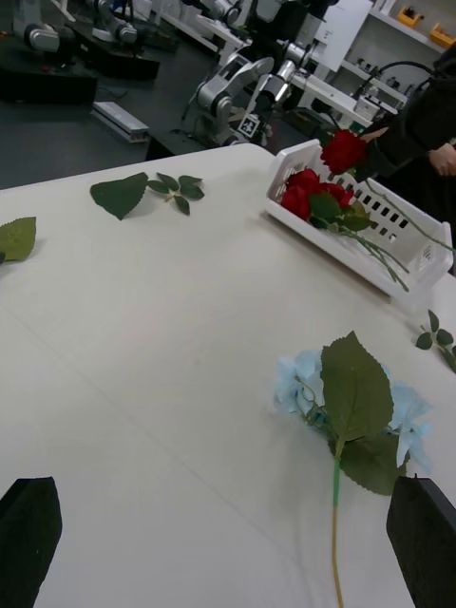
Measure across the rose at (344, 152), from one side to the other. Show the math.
Actual span ~ 5.8 cm
Opposite edges: (332, 140), (356, 164)
Apparent span = sqrt((356 - 332)**2 + (164 - 140)**2) = 34 px
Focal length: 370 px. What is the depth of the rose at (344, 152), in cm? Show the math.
Distance = focal length * actual span / apparent span = 370 * 5.8 / 34 = 63.1 cm
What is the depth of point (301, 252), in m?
0.701
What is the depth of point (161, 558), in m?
0.267
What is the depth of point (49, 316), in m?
0.375
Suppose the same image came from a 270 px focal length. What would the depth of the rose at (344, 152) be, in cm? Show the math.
Distance = focal length * actual span / apparent span = 270 * 5.8 / 34 = 46.1 cm
